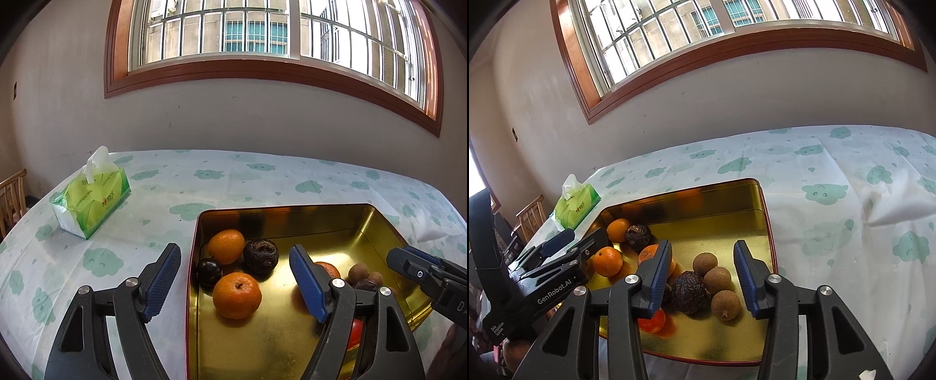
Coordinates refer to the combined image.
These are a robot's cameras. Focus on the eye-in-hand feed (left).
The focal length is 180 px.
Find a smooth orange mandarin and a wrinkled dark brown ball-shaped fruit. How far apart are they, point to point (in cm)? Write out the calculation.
Smooth orange mandarin: pixel (237, 294), depth: about 12.3 cm
Wrinkled dark brown ball-shaped fruit: pixel (260, 255), depth: about 16.9 cm
Gap across the image: about 3.0 cm
Depth gap = 16.9 - 12.3 = 4.6 cm
Straight-line distance = sqrt(gap across the image^2 + depth gap^2) = sqrt(3.0^2 + 4.6^2) = 5.5 cm
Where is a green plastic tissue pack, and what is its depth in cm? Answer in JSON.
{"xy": [92, 195], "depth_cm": 20.8}
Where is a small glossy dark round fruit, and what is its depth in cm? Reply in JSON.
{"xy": [208, 273], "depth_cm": 15.4}
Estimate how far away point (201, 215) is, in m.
0.181
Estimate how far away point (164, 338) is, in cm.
11.1
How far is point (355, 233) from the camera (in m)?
0.220
